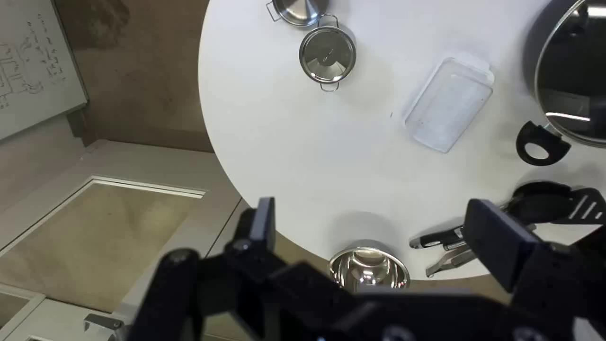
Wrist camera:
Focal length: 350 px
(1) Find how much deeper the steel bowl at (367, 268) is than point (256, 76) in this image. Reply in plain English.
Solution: The steel bowl at (367, 268) is 14.4 cm farther back.
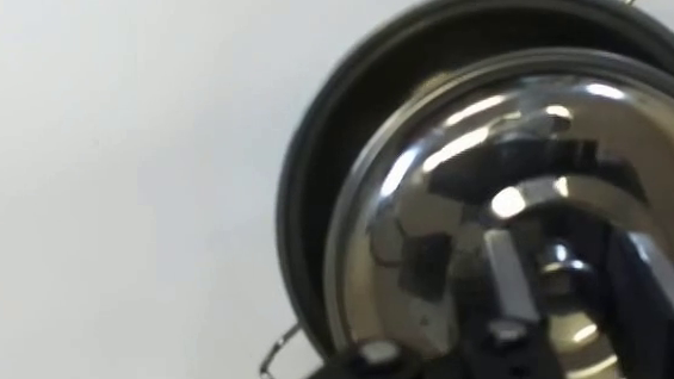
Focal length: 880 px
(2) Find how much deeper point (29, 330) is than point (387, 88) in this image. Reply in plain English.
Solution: Point (29, 330) is 5.8 cm farther back.
